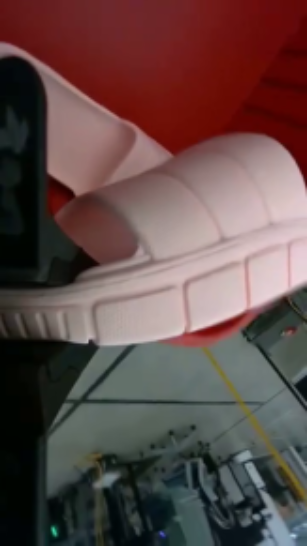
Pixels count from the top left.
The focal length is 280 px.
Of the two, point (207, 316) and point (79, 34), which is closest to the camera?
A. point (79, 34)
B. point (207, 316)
B

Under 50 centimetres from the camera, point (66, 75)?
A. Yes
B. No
A

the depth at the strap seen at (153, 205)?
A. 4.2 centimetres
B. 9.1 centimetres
B

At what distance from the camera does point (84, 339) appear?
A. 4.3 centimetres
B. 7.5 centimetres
B

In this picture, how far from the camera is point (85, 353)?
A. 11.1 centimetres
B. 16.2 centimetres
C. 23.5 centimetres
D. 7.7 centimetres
D

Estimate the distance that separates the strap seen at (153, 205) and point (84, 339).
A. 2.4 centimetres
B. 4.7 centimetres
B

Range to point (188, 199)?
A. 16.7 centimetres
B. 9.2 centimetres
B

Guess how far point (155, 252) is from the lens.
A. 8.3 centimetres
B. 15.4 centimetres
A

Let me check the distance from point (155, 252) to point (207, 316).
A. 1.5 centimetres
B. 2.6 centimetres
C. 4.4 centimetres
B

